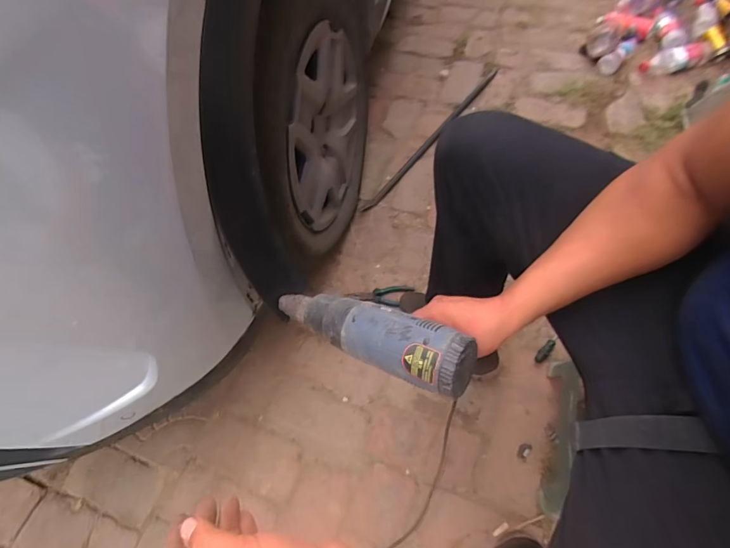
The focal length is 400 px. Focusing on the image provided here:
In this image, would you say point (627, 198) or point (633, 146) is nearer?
point (627, 198)

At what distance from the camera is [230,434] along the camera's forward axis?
89.6cm

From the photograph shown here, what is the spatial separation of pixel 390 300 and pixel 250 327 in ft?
1.406

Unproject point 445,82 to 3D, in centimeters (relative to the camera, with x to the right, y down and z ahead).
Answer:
(28.5, -68.1, 143.0)

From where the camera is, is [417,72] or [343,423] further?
[417,72]

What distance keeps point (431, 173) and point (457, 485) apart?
2.769 feet

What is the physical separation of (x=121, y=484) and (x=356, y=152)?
974 millimetres

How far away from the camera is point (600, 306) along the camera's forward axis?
487mm

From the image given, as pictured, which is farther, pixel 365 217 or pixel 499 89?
pixel 499 89

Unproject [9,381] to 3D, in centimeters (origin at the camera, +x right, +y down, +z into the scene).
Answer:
(-45.5, 13.8, 51.6)

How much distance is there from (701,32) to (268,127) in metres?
1.578

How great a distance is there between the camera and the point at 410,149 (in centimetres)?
129.0

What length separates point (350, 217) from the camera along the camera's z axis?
113.2 centimetres

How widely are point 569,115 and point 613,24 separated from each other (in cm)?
47.1

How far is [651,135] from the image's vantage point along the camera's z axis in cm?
118.3

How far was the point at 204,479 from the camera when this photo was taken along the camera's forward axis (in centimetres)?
85.6

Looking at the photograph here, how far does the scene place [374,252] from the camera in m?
1.116

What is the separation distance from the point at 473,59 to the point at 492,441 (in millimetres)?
1321

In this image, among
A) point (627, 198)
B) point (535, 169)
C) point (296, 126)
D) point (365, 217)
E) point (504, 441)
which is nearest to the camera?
point (627, 198)

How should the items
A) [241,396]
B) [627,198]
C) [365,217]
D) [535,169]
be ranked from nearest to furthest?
[627,198]
[535,169]
[241,396]
[365,217]

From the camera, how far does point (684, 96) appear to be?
1.225 m

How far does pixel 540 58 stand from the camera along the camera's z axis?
147.2 centimetres

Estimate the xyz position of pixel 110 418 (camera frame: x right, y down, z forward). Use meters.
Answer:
(-0.357, 0.202, 0.564)
